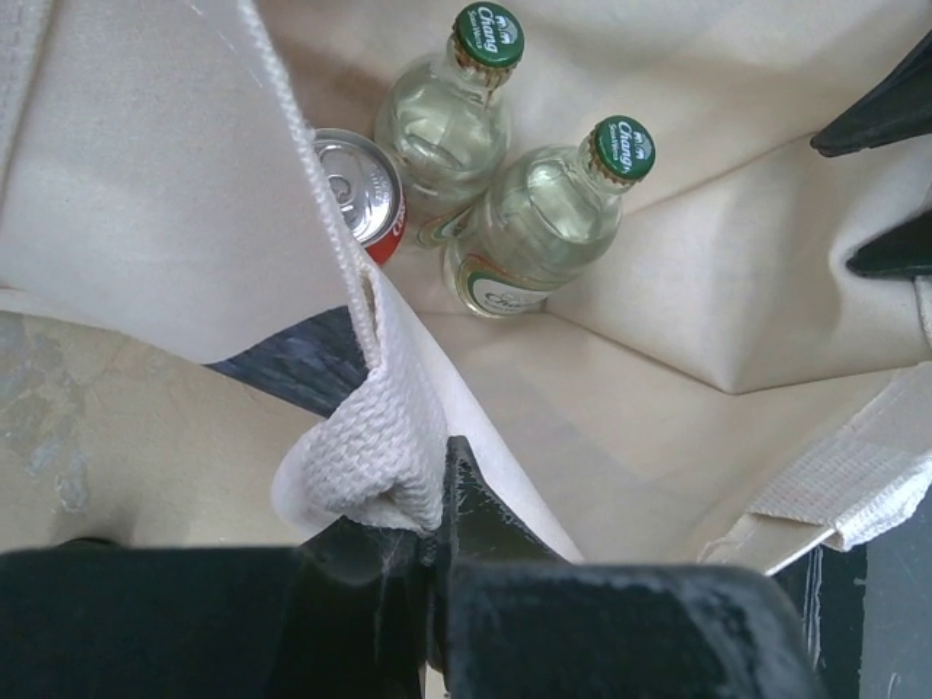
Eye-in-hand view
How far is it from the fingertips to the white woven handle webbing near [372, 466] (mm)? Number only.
56
